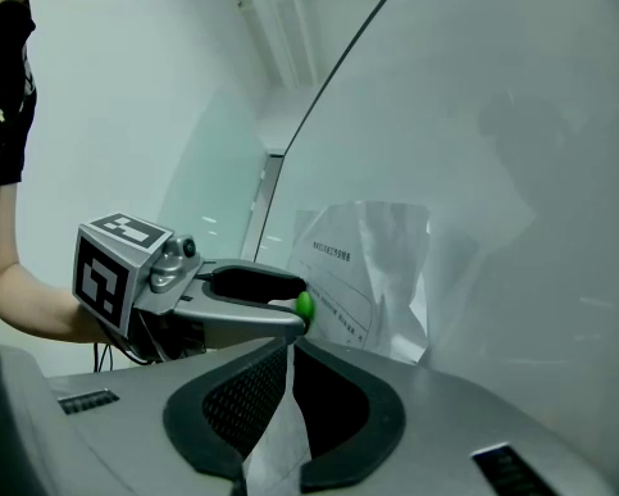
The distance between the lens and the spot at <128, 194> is 81.6 centimeters.
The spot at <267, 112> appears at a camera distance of 197.0 centimeters.
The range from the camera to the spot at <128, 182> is 80.2 centimeters.
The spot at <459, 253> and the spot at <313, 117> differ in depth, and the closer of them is the spot at <459, 253>.
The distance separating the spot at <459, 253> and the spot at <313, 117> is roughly 47.5 centimeters.
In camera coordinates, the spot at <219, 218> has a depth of 141.3 centimeters.
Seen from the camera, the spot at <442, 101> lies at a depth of 8.1 centimeters.
